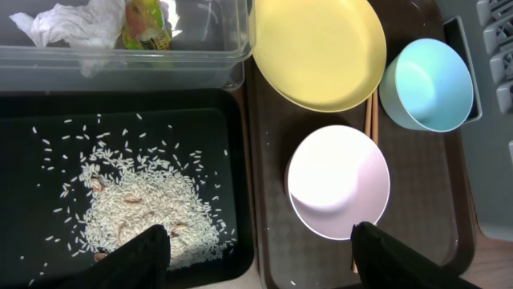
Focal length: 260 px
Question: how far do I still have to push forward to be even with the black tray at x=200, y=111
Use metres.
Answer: 0.212 metres

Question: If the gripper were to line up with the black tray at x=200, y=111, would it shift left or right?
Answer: left

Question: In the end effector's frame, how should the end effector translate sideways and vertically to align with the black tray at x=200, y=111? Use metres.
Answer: left 0.065 metres and down 0.025 metres

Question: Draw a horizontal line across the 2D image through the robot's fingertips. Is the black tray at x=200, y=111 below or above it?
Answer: above

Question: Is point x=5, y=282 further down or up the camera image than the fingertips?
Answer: down

